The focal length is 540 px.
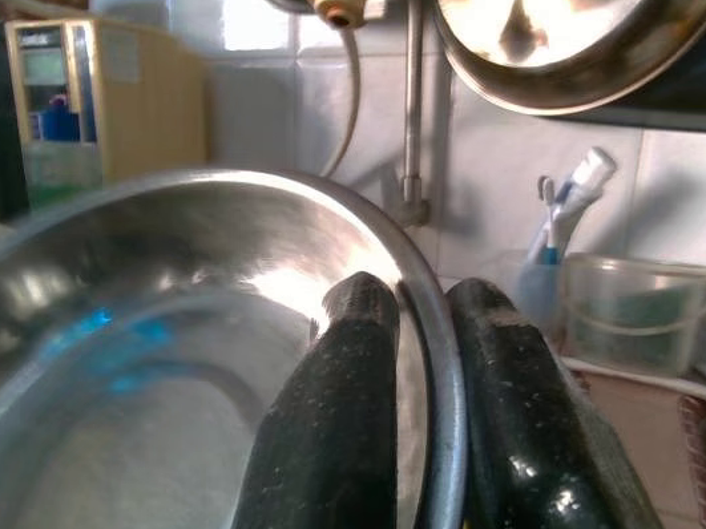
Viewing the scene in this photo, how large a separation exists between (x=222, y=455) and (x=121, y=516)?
0.03 m

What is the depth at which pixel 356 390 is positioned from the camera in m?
0.07

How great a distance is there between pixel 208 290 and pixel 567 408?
0.13 m

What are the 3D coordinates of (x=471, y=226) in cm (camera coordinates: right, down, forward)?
(12.8, -4.1, 57.4)

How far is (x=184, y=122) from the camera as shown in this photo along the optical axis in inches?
25.32

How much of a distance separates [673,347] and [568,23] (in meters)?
0.27

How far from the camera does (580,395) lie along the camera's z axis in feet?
0.21

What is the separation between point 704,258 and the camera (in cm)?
47.9

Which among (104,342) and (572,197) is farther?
(572,197)

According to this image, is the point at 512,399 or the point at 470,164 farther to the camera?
the point at 470,164

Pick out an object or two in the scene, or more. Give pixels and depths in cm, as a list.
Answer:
- bowl [115, 395]: 15.9 cm
- pan [577, 21]: 41.1 cm

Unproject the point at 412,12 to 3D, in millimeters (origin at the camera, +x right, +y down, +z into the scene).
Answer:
(59, -247, 523)

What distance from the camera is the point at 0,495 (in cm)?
14.2

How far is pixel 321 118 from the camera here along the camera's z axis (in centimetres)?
63.4

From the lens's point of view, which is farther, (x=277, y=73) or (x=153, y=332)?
(x=277, y=73)

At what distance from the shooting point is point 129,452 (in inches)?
5.67

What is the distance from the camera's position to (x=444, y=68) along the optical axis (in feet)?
1.81

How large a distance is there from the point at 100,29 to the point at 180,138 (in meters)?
0.14
